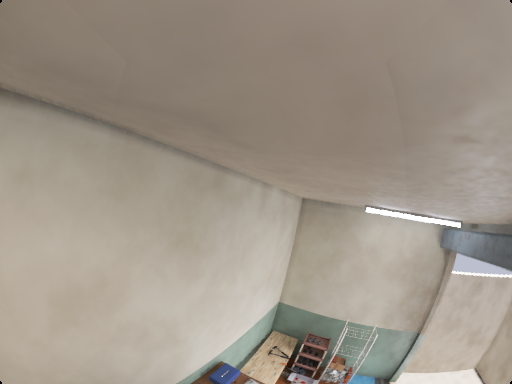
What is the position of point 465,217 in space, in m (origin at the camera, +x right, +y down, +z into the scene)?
(1.687, 0.205, 0.863)

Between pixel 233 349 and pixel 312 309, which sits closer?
pixel 233 349

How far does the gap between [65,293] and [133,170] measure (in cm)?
53.5

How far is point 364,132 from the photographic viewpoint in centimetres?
29.0

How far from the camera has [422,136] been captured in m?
0.22

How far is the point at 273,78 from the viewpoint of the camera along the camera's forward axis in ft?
0.69

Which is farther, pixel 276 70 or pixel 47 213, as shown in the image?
pixel 47 213

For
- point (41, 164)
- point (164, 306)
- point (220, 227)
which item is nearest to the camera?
point (41, 164)

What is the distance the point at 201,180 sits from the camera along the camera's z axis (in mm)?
923

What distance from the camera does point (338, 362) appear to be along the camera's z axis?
1.74 meters

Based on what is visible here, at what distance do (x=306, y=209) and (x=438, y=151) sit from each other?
2.37 meters

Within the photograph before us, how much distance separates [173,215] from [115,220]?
27.9 centimetres

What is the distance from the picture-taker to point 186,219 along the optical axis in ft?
2.85

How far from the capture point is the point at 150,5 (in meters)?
0.09

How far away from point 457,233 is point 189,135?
2.54 meters

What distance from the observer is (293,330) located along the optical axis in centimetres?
236.0

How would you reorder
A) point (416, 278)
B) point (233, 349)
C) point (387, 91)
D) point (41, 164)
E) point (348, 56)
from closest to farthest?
point (348, 56) < point (387, 91) < point (41, 164) < point (233, 349) < point (416, 278)

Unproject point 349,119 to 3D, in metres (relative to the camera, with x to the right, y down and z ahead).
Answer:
(0.148, -0.114, 0.263)

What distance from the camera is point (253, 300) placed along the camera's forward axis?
5.620 ft

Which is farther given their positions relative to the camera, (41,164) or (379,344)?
(379,344)

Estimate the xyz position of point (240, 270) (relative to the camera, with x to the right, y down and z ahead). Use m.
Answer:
(-0.120, 0.607, 1.396)

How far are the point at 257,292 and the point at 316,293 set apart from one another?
1.07 m

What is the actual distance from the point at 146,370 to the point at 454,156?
5.027 feet
